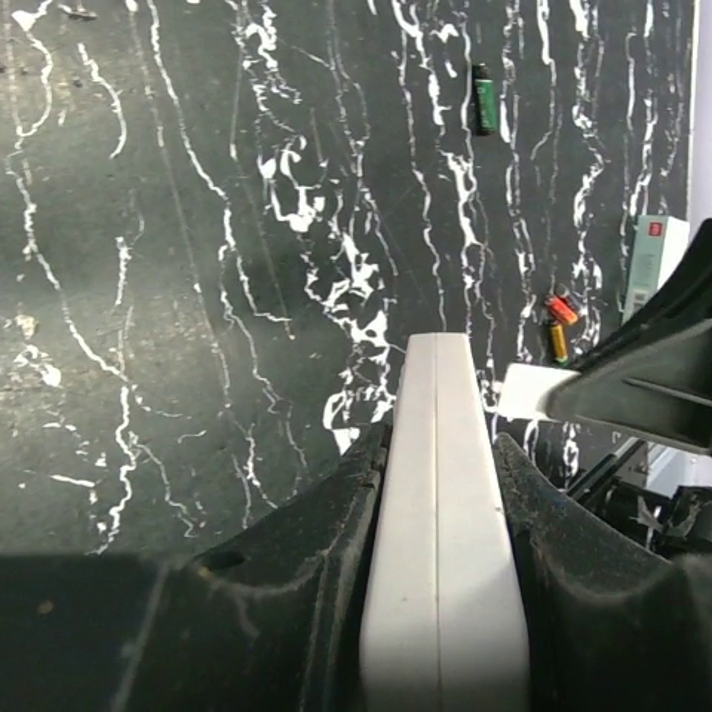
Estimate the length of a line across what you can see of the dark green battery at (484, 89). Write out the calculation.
Physical size ~ 4.2 cm
Opposite edges: (482, 64), (488, 133)
Size in pixels = sqrt((488 - 482)**2 + (133 - 64)**2) = 69 px
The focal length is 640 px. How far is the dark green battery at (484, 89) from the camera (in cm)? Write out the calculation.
Depth = focal length * physical size / size in pixels = 640 * 4.2 / 69 = 39.0 cm
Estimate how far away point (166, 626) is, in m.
0.042
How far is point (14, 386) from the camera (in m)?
0.236
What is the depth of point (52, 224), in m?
0.236
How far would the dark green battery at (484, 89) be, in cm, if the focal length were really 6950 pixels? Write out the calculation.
Depth = focal length * physical size / size in pixels = 6950 * 4.2 / 69 = 423.0 cm
